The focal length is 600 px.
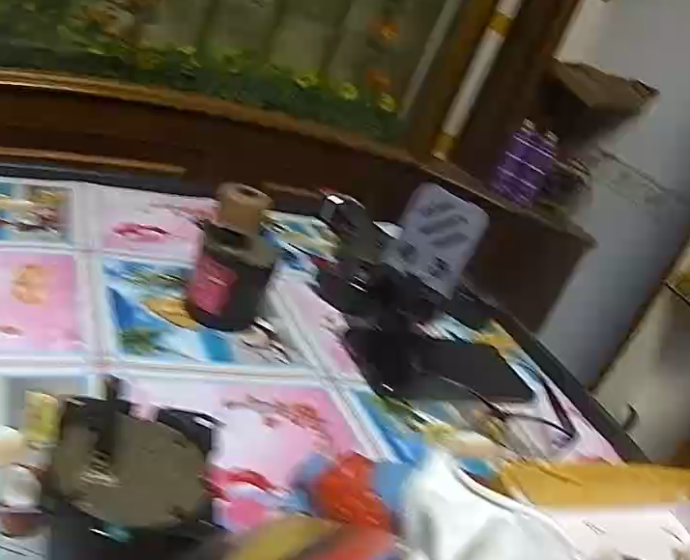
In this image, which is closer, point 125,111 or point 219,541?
point 219,541

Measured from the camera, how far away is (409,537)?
0.758 feet

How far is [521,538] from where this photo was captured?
21.6cm

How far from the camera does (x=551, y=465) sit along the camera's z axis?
31.9 centimetres

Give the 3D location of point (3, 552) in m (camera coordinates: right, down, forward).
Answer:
(-0.136, 0.100, 0.187)

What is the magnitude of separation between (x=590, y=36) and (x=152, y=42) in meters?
1.411

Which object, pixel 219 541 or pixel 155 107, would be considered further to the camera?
pixel 155 107

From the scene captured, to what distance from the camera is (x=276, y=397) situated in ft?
1.156

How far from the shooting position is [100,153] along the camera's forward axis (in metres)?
1.162

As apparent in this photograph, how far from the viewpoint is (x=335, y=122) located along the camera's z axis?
1.435 m

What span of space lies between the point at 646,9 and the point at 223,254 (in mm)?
1878

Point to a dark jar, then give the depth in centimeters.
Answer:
(228, 279), 38.1 centimeters

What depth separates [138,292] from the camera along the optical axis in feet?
1.317

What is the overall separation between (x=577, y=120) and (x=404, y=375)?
1.556 metres

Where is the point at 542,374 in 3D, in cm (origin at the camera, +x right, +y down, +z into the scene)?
(19.3, 8.5, 55.2)

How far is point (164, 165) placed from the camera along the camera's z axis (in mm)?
1243

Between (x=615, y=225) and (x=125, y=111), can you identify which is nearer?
(x=125, y=111)

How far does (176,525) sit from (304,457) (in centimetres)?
14.7
